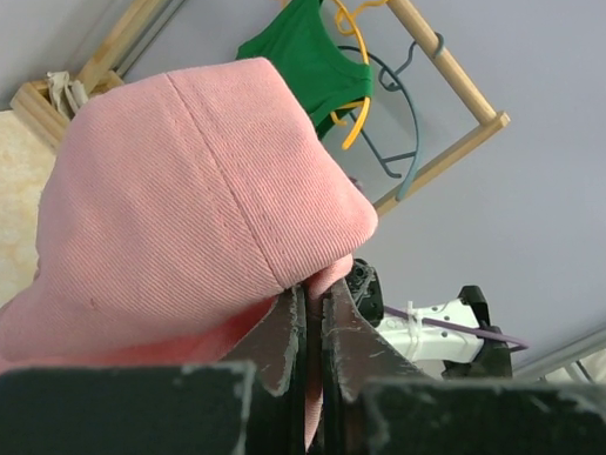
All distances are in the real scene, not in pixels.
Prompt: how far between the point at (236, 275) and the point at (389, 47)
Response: About 0.793m apart.

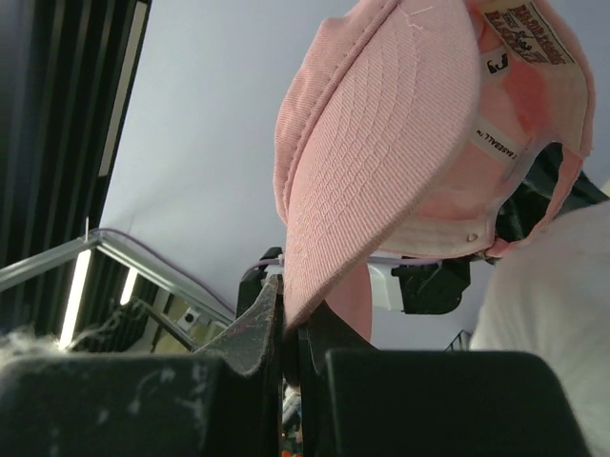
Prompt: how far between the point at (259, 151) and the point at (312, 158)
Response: About 0.717m apart.

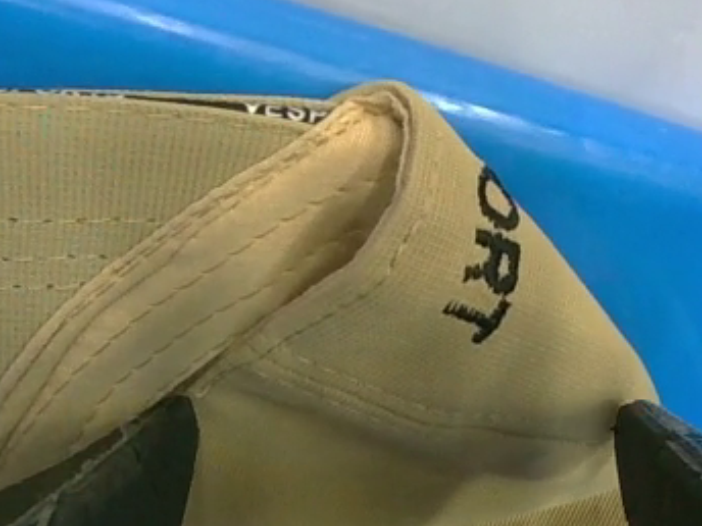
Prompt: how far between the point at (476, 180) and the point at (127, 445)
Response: About 0.065m apart.

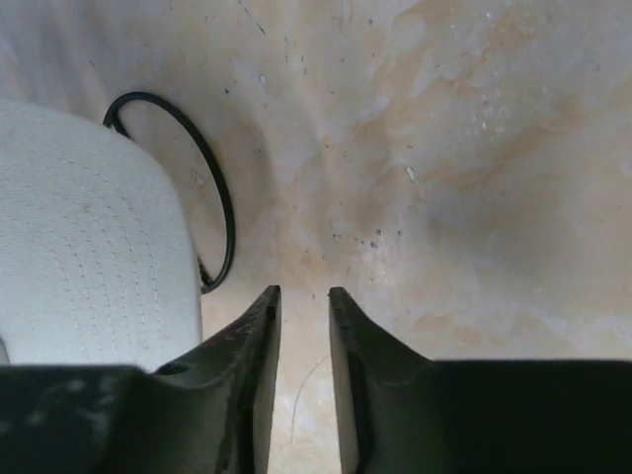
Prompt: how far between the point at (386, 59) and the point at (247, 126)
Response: About 0.083m apart.

